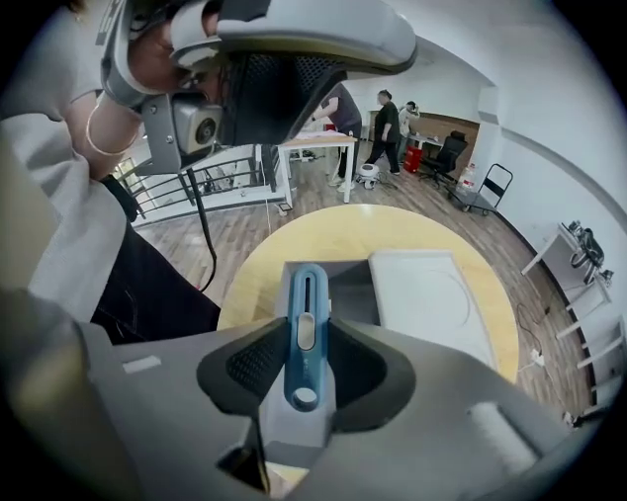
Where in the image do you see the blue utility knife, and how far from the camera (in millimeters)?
[305, 339], 93 millimeters

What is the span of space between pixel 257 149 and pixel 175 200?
170.5 centimetres

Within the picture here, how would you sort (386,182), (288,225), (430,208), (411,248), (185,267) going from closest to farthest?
1. (411,248)
2. (288,225)
3. (185,267)
4. (430,208)
5. (386,182)

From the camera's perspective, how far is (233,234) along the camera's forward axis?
144.6 cm

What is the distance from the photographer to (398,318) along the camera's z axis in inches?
5.17

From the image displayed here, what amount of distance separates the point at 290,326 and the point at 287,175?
4.895 ft

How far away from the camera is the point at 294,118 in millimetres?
83

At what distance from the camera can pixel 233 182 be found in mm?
1711

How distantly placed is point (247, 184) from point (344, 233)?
74.08 inches

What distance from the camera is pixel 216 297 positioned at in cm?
98.1

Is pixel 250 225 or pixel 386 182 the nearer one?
pixel 250 225

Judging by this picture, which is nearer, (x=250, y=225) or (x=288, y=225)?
(x=288, y=225)

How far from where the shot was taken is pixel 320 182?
2122mm

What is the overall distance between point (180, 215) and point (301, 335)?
2659mm

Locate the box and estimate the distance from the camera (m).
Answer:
(351,288), 0.235 m

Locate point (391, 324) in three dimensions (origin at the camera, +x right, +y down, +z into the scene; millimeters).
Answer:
(76, 73, 129)

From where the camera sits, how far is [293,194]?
1.903 meters

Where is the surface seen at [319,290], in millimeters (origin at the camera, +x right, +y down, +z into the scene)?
(5, 29, 107)

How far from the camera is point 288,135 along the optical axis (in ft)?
0.290
